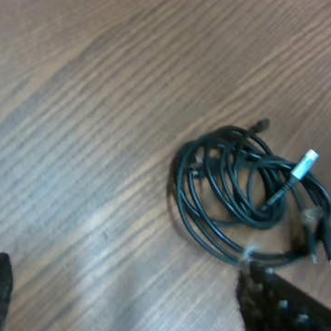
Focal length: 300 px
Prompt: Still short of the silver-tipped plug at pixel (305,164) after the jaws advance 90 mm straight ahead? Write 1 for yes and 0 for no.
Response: 1

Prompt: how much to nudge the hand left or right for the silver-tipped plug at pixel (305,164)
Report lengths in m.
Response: Approximately 0.155 m right.

